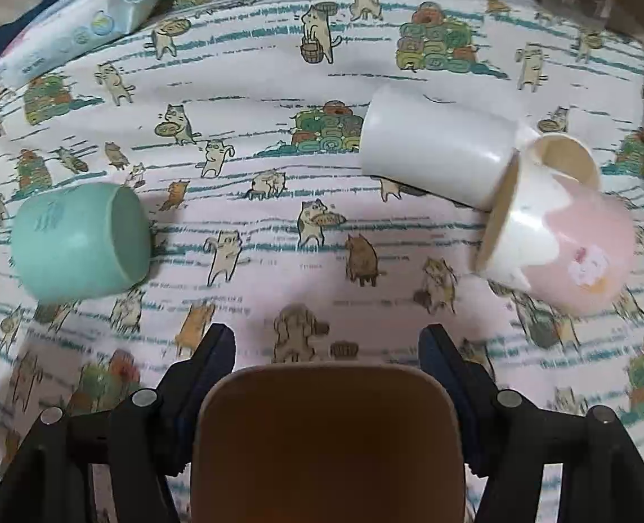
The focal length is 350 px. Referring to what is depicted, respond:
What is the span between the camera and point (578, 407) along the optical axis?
160 mm

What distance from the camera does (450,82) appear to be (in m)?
0.261

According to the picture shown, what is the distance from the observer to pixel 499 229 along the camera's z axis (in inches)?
7.00

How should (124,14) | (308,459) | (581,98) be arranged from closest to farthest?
(308,459), (124,14), (581,98)

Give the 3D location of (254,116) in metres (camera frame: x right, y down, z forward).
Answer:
(-0.064, -0.135, 0.300)

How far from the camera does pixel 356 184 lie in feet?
0.956

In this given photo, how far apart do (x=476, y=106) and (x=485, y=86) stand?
0.022m

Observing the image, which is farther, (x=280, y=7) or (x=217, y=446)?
(x=280, y=7)

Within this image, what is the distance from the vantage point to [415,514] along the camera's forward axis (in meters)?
0.057

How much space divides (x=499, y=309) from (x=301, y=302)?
134 millimetres

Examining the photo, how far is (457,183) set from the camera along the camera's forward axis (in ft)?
0.782

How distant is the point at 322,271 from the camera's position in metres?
0.243

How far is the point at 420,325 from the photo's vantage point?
21.0cm

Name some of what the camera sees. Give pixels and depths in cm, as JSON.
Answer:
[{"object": "brown cup", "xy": [327, 473], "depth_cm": 6.4}, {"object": "white cup", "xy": [434, 144], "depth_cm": 22.8}, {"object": "pink-and-white cup", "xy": [558, 246], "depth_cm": 15.6}]

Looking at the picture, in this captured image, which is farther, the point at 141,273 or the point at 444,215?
the point at 444,215

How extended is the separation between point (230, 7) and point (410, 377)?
29.6 cm

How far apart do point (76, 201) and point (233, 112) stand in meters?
0.168

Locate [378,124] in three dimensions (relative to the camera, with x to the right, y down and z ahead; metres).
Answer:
(0.041, -0.100, 0.236)
